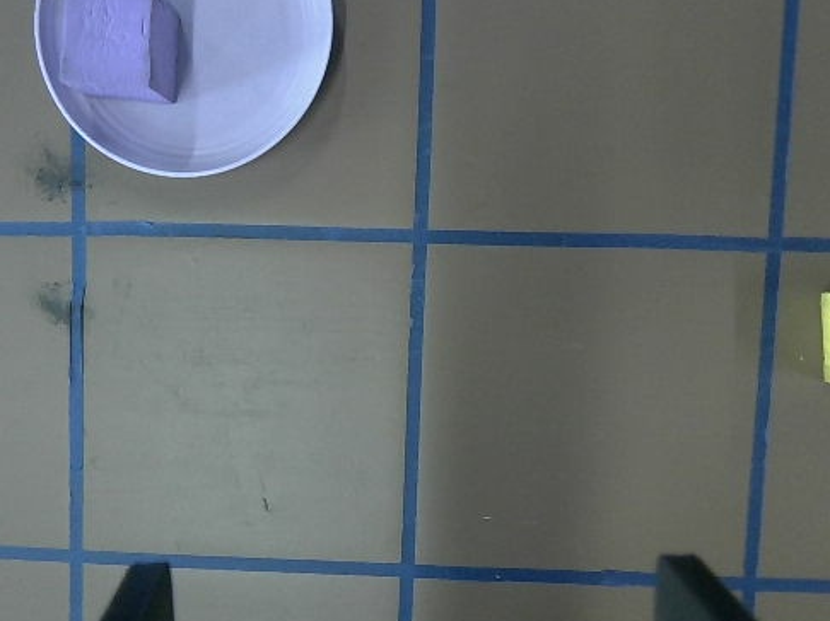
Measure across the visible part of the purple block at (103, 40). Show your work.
Real span ≈ 7.2 cm
Endpoints: (63, 38), (177, 45)
Span in pixels = √((177 - 63)² + (45 - 38)²) = 114 px
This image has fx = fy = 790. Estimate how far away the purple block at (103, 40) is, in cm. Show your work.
Distance = focal length × real span / span in pixels = 790 × 7.2 / 114 = 49.9 cm
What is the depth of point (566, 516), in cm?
55.6
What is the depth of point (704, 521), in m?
0.552
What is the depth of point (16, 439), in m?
0.570
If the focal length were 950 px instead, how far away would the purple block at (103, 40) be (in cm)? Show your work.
Distance = focal length × real span / span in pixels = 950 × 7.2 / 114 = 60.0 cm
